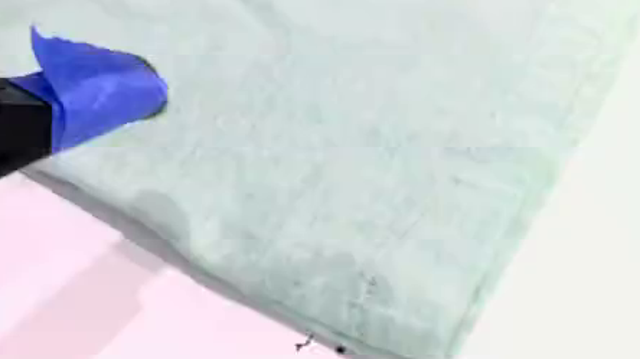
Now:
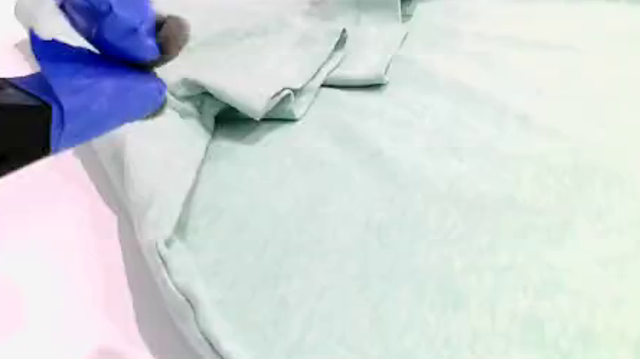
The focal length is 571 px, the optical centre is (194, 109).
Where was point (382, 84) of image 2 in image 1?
out of view
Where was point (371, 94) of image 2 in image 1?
out of view
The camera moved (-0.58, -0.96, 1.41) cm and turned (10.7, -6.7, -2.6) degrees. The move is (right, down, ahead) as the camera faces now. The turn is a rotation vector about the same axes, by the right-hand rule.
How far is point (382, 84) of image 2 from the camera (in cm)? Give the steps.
Same point in image 1: out of view, so can't triangulate
Depth ≈ 18.6 cm
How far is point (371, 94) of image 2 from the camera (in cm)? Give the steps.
Same point in image 1: out of view, so can't triangulate
Depth ≈ 18.1 cm
